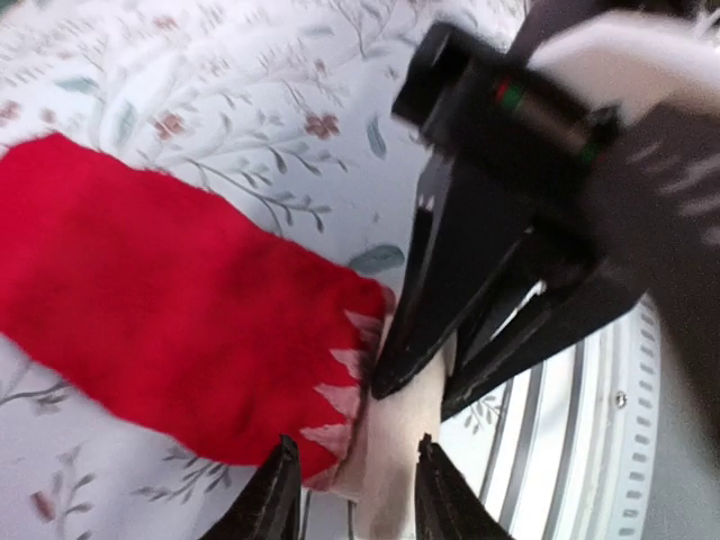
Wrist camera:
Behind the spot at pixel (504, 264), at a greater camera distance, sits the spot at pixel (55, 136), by 1.5 in.
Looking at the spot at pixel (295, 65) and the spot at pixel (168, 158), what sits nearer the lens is the spot at pixel (168, 158).
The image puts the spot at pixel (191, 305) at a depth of 4.8 in.
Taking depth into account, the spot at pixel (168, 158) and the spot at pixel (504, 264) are 5.5 in apart.
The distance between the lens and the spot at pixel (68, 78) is 5.7 in.
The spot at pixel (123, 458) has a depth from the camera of 4.0 in.
